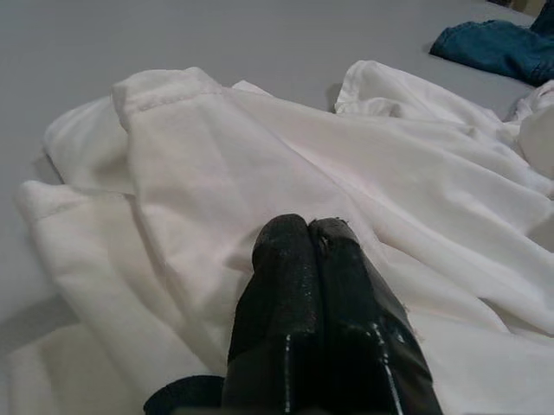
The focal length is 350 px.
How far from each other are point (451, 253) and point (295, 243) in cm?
8.6

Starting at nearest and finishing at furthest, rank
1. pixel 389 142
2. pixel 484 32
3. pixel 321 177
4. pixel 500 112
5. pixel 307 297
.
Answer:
pixel 307 297 → pixel 321 177 → pixel 389 142 → pixel 500 112 → pixel 484 32

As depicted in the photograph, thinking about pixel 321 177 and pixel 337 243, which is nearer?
pixel 337 243

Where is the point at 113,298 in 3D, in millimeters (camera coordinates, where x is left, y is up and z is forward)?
(48, -27, 103)

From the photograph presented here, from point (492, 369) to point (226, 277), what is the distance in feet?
0.251

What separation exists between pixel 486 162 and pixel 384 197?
0.060 metres

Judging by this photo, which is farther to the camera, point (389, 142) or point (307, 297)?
point (389, 142)

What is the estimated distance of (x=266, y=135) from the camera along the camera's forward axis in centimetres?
11.8

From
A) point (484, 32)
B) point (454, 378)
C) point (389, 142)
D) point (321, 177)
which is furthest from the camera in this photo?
point (484, 32)

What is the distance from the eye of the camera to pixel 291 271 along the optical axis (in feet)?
0.220

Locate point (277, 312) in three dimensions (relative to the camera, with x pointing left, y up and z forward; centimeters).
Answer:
(0.0, -1.8, 6.0)

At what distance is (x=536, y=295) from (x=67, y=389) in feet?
0.528

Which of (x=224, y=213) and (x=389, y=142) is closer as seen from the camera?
(x=224, y=213)

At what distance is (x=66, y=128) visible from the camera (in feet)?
0.581

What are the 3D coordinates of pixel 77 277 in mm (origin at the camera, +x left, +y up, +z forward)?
(62, -21, 108)

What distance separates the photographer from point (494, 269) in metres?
0.137

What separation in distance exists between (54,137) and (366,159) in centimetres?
15.2

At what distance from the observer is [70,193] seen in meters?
0.132

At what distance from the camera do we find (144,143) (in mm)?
107

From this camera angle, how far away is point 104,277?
0.352ft

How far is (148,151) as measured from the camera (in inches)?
4.21

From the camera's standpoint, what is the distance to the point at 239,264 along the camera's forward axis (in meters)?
0.101
